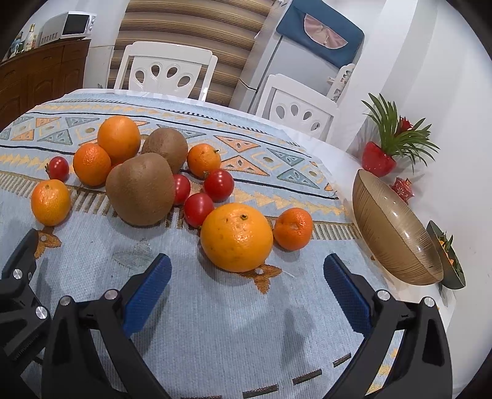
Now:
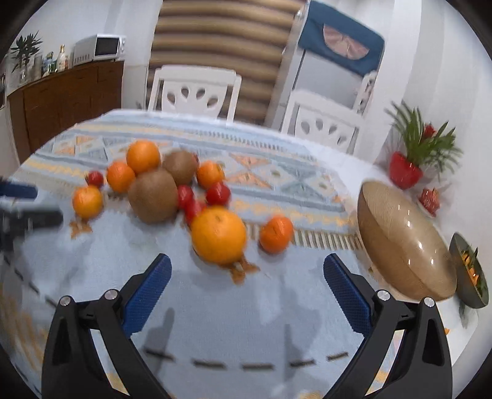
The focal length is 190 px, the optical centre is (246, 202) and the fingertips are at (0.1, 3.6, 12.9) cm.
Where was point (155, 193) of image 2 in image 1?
[148, 183]
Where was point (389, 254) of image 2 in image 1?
[390, 243]
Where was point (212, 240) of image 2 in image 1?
[236, 242]
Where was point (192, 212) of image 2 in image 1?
[195, 207]
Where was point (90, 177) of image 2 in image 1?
[51, 166]
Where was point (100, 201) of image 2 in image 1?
[66, 198]
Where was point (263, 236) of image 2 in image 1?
[279, 231]
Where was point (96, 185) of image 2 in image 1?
[60, 177]
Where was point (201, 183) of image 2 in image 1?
[193, 170]
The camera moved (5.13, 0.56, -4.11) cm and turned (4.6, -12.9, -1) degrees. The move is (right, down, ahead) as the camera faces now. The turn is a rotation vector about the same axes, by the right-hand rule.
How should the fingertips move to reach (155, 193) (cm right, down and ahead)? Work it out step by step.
In image 1: (148, 183)
Lens distortion: significant, but it mostly cancels in the depth
Corrected for the turn = (148, 183) rotated by (-4.6, 12.9, 1) degrees = (198, 198)
Shift in x = 198 − 155 = 43 px
Pixels from centre = 198 − 246 = -48 px
Depth = (focal length × move right − pixels from centre × move ahead) / shift = (190 × 5.13 − (-48) × (-4.11)) / 43 = (974.7 − 197.28) / 43 = 777.42 / 43 = 18.1 cm
Right of the camera ≈ -9.4 cm
Down from the camera ≈ -1.0 cm
From the fingertips = (right, down, depth) − fingertips = (-9.4, -1.0, 18.1) − (0.1, 3.6, 12.9) = (-9.5, -4.6, 5.2) cm
If I closed now, would that point be between the fingertips? no
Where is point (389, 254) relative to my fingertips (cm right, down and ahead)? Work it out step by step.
In image 1: (390, 243)
Lens distortion: too large to triangulate
Estimated depth ≈ 17.1 cm
Right of the camera ≈ 16.8 cm
Down from the camera ≈ 6.1 cm
From the fingertips = (right, down, depth) − fingertips = (16.8, 6.1, 17.1) − (0.1, 3.6, 12.9) = (16.7, 2.5, 4.2) cm
If I closed now, would that point be between the fingertips? no
